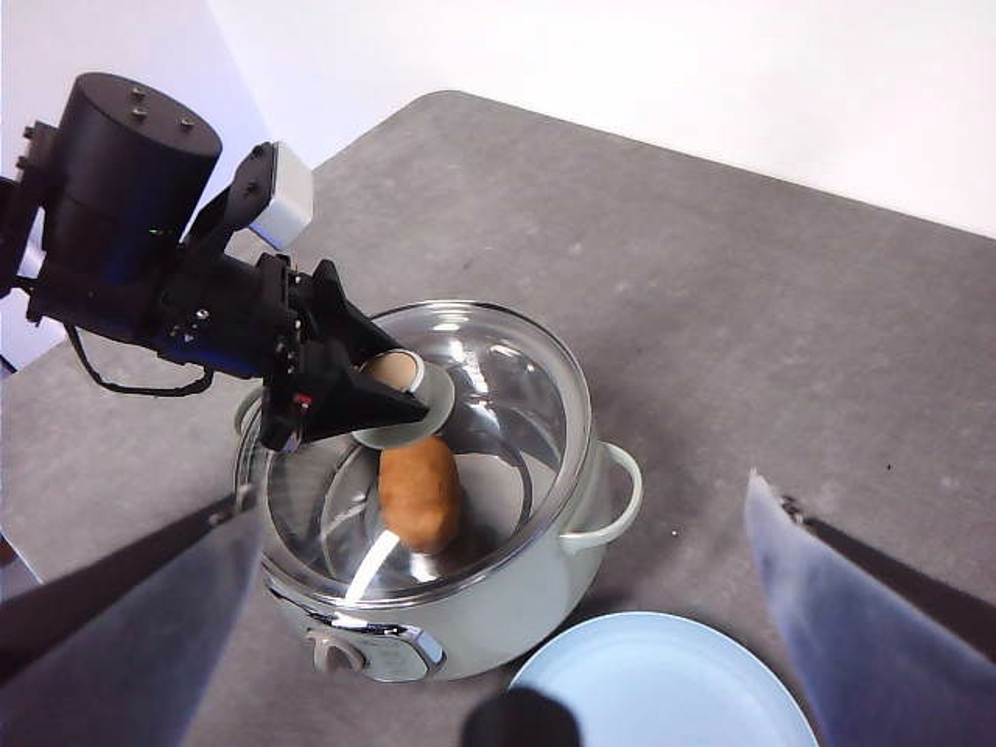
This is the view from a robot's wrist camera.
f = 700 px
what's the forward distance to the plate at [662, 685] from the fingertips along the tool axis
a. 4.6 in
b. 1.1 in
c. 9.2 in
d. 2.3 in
c
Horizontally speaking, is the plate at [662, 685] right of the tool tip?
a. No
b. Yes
b
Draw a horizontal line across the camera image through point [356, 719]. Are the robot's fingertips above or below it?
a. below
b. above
b
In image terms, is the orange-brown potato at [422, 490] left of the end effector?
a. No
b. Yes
b
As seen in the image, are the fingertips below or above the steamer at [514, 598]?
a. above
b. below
a
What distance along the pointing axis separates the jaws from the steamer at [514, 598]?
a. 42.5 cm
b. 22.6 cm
b
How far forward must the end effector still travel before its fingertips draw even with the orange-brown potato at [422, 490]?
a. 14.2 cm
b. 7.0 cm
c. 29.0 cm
c
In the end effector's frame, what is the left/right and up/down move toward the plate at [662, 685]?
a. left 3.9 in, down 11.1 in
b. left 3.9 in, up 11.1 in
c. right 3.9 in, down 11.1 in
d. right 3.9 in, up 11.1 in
c
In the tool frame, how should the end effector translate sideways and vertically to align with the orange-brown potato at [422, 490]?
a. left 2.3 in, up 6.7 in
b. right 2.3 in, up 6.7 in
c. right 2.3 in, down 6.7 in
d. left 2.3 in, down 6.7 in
d
